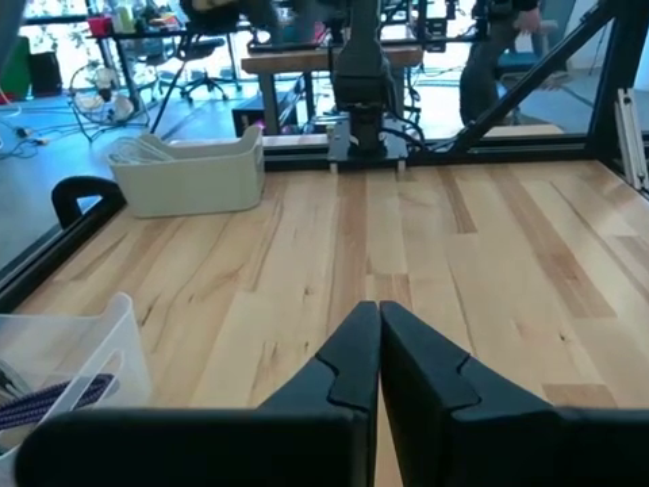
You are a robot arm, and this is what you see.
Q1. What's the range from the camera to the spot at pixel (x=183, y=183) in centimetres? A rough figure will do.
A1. Roughly 59 cm.

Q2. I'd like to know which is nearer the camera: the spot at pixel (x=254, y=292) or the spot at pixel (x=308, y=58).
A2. Going with the spot at pixel (x=254, y=292).

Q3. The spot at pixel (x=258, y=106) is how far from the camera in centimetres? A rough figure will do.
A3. About 234 cm from the camera.

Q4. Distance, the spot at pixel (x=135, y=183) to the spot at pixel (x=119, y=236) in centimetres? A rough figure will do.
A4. It's about 7 cm.

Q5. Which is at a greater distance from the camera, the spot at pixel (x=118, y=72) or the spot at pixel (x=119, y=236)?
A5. Probably the spot at pixel (x=118, y=72).

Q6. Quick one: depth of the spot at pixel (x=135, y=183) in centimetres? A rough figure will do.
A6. It's 59 cm away.

